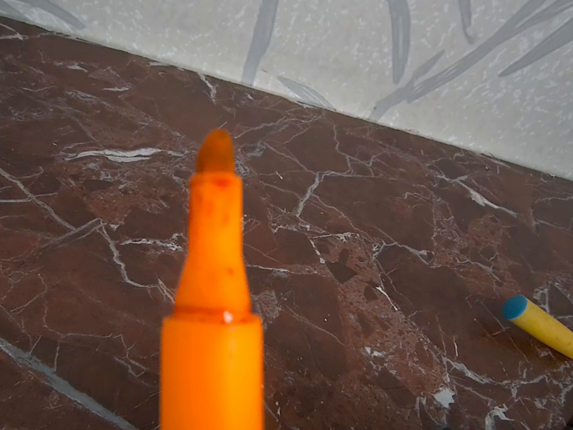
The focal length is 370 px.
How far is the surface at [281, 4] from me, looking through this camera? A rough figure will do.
Looks like 0.52 m.

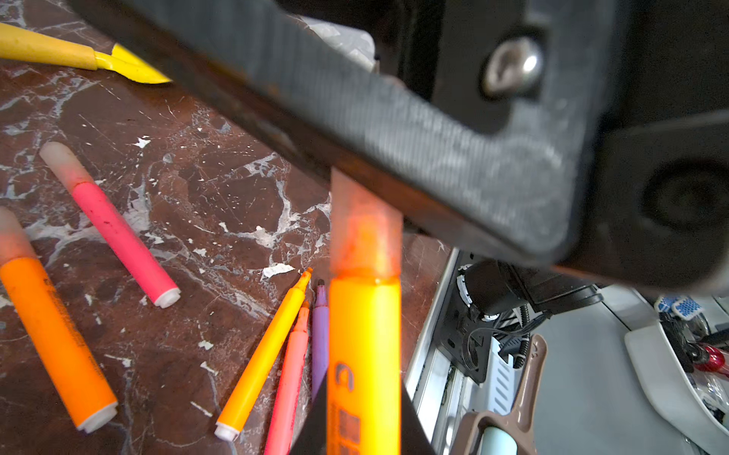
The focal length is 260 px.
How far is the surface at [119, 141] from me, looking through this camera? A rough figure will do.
Looks like 0.22 m.

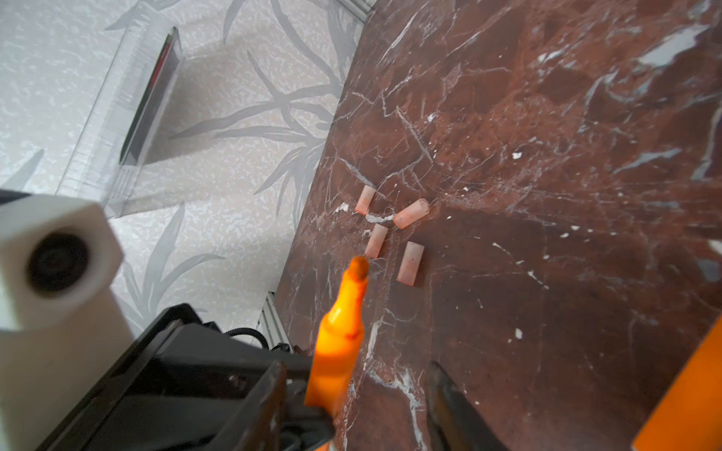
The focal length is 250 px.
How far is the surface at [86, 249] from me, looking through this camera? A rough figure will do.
Looks like 0.09 m.

